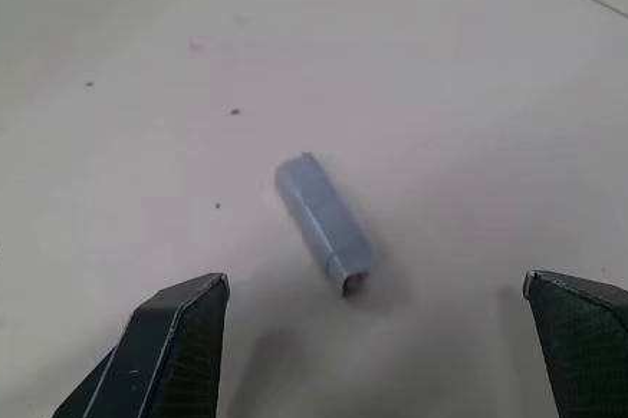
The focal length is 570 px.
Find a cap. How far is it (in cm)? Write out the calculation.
Position in the image: (326, 221)
Edges: (304, 237), (349, 209)
Size in pixels = √((349 - 304)² + (237 - 209)²) = 53 px
Actual size ≈ 1.2 cm
Distance from the camera = focal length × actual size / size in pixels = 570 × 1.2 / 53 = 12.9 cm
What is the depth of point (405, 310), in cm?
11.8
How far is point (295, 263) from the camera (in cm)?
12.5
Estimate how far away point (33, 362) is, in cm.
11.2
